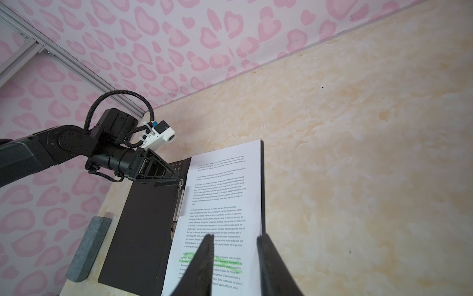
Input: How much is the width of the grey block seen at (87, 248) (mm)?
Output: approx. 67 millimeters
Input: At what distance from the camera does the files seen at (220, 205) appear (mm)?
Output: approx. 365 millimeters
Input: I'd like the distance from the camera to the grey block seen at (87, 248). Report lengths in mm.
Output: approx. 494 millimeters
